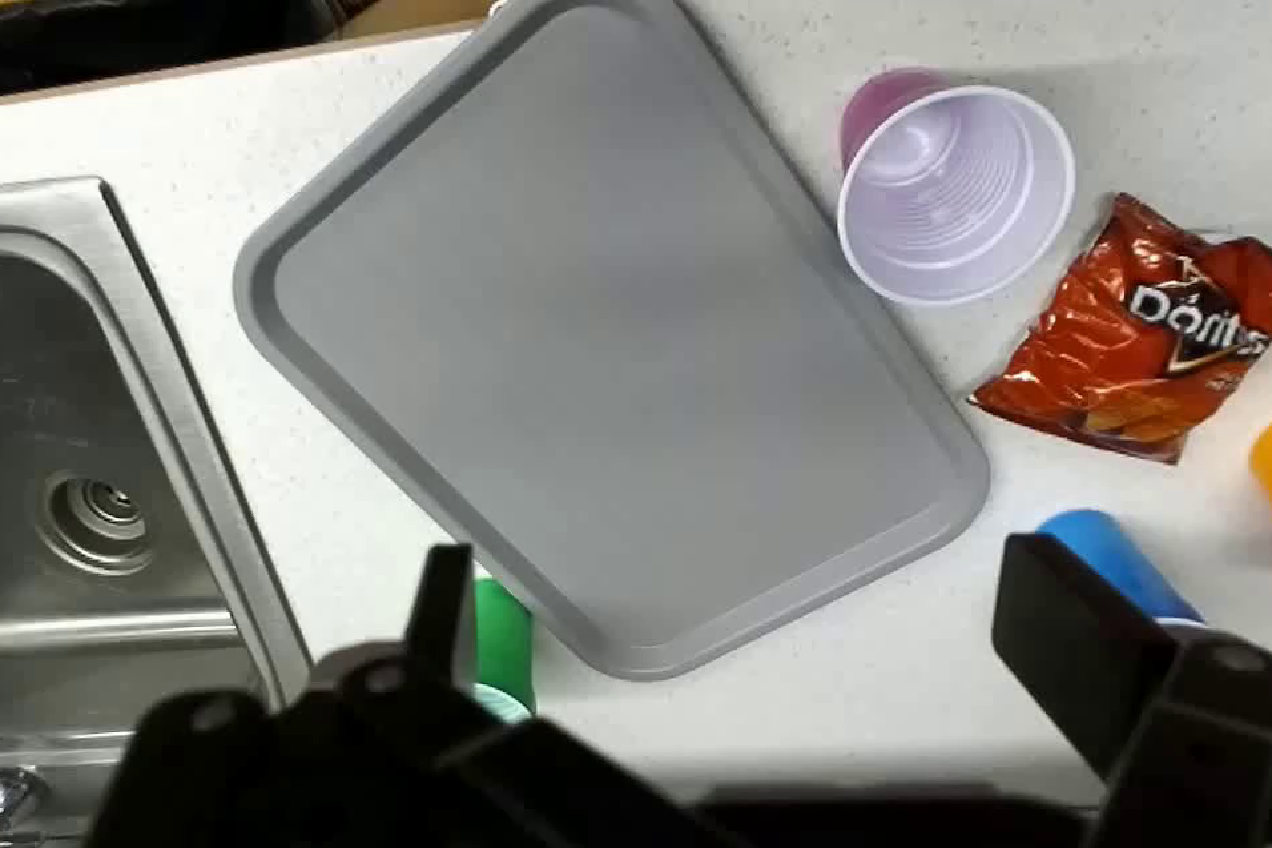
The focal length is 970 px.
The breadth of the chip bag is about 10.4 cm.
The distance from the tray located at (612, 334) to the chip bag located at (1164, 334) is 28.7 cm.
